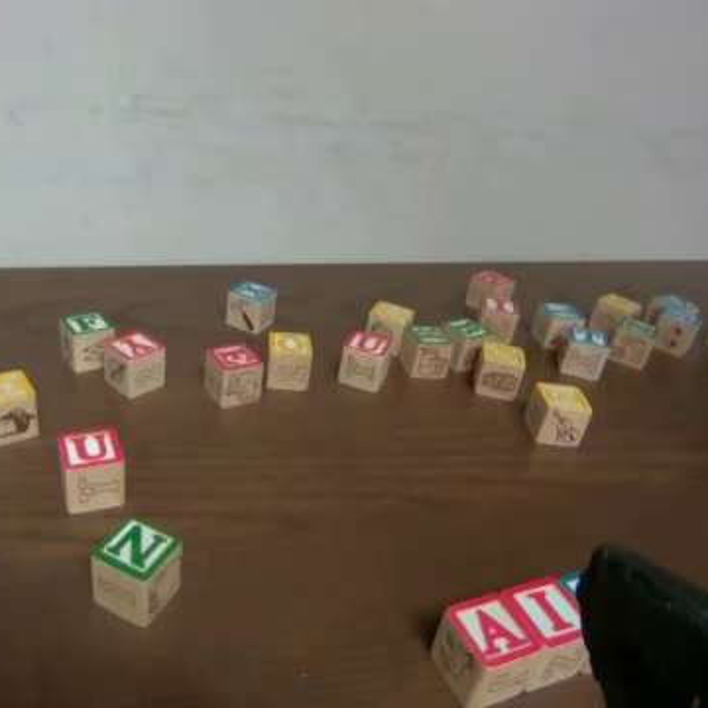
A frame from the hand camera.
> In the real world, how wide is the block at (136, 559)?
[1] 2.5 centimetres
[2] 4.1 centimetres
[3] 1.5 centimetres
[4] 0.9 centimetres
[2] 4.1 centimetres
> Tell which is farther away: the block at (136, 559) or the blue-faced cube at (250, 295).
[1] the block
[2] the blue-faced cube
[2] the blue-faced cube
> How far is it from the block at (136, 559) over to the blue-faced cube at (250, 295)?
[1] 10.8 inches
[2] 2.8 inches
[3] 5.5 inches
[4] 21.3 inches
[1] 10.8 inches
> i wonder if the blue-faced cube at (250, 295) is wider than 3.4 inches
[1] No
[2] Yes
[1] No
